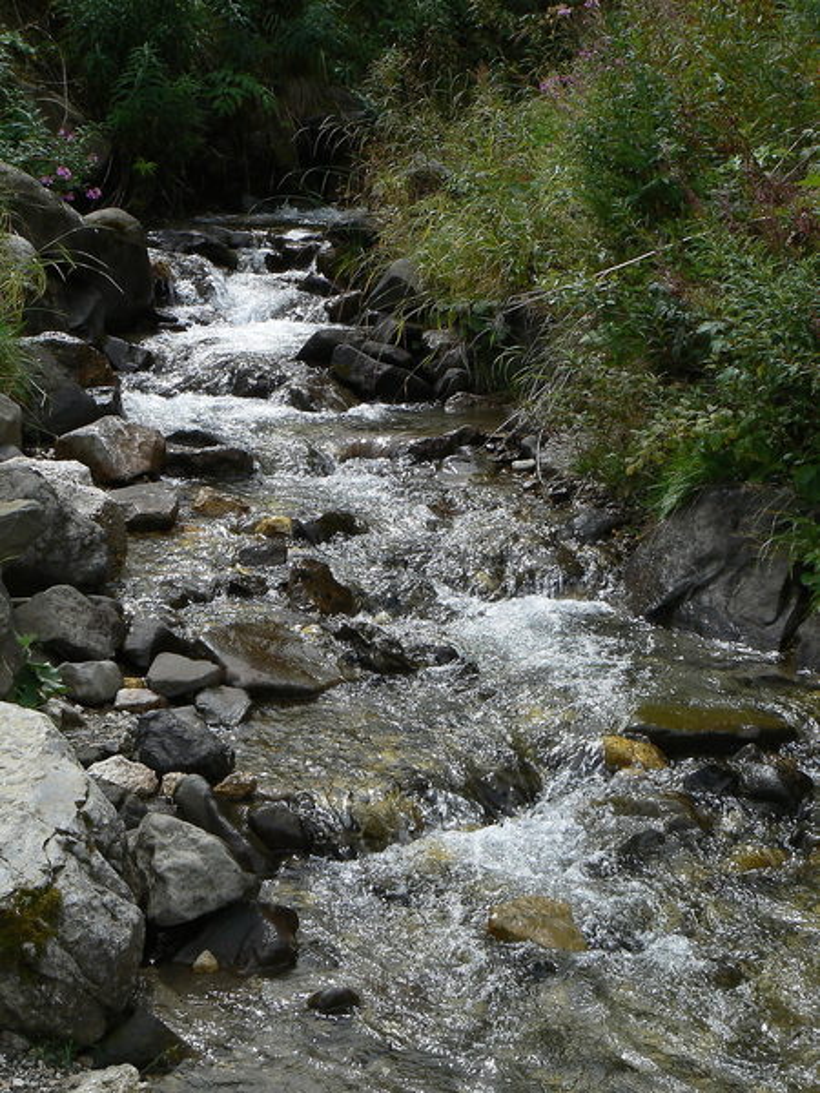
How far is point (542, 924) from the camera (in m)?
4.702
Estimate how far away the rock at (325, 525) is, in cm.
770.0
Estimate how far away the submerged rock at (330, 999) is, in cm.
500.2
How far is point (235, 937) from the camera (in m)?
4.596
